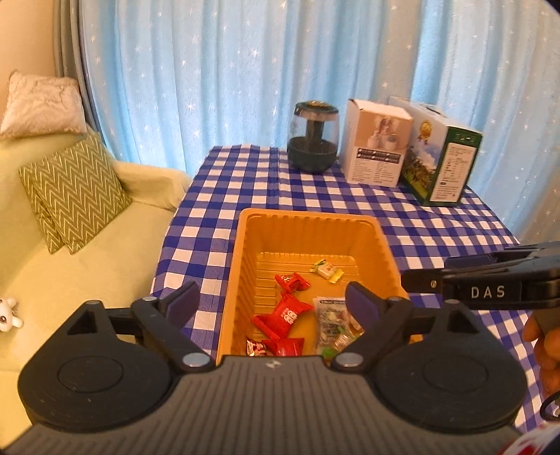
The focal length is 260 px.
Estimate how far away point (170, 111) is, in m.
0.96
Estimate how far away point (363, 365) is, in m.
0.06
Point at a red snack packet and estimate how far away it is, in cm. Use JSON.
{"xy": [277, 324], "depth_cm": 29.7}
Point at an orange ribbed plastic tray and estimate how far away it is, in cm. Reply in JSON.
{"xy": [275, 242], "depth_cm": 40.6}
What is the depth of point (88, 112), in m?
0.96
